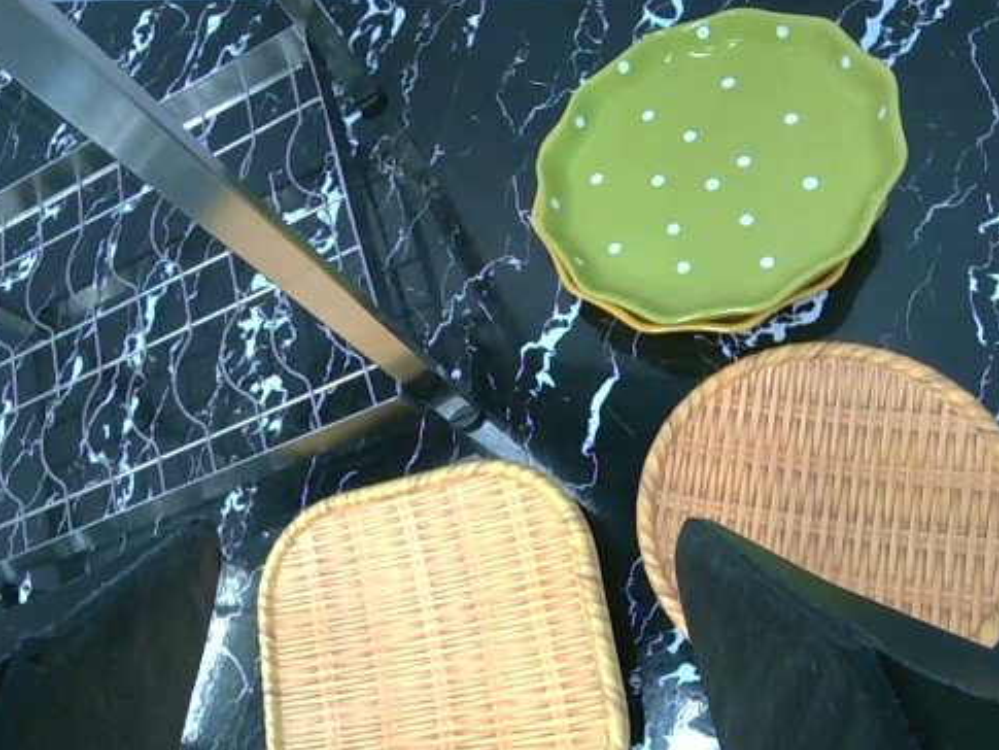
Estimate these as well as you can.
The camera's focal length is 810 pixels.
Q: relative to the square wicker plate located at column 443, row 699, is the round wicker plate located at column 843, row 454 left or right in the picture?
A: right
Q: I need the green plate located at column 728, row 159 at the dish rack located at column 91, row 392. Do I move it left or right in the picture?
A: left
Q: If the robot picked up the round wicker plate located at column 843, row 454 and carried it to the dish rack located at column 91, row 392, would that object end up farther from the camera or closer to it than where it started?
A: farther
Q: is the green plate located at column 728, row 159 too wide for a gripper opening of 0.4 m? Yes or no?
A: No
Q: Image-space vertical direction needed to move the dish rack located at column 91, row 392 onto the square wicker plate located at column 443, row 699: up or down?
A: down
